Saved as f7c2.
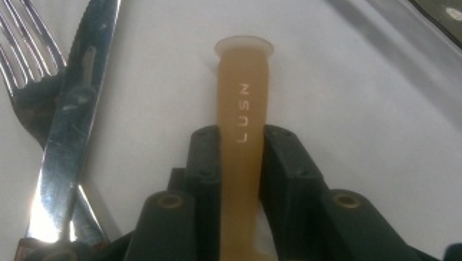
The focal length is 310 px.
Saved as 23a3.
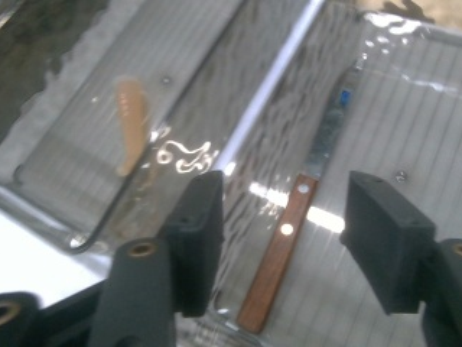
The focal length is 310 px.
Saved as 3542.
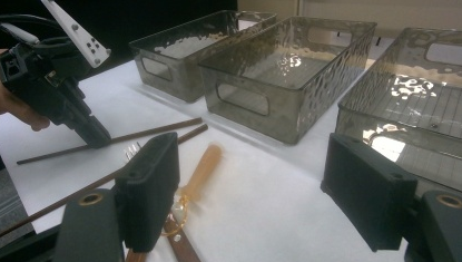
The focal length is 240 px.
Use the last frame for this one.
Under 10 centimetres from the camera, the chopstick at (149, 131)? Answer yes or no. no
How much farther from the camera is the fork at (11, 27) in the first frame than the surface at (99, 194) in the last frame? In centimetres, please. 5.4 centimetres
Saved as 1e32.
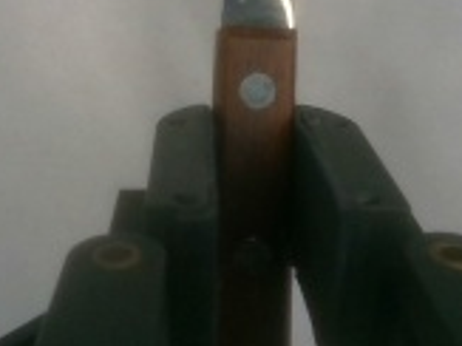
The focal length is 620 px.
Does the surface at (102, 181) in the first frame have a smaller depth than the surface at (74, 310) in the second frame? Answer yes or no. no
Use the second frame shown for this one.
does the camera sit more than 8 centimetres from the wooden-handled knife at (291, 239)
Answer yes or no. yes
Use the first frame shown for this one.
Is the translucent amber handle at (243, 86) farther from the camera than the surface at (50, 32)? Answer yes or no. no
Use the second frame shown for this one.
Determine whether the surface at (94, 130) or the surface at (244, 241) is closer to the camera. the surface at (244, 241)
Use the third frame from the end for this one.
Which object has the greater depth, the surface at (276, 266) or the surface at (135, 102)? the surface at (135, 102)
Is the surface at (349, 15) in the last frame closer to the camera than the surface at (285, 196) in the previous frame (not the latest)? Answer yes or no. yes
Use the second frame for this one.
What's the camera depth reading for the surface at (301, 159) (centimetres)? approx. 21.2 centimetres
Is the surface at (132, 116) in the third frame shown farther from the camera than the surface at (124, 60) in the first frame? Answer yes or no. yes
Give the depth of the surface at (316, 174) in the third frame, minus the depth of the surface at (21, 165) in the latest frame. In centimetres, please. 10.6 centimetres
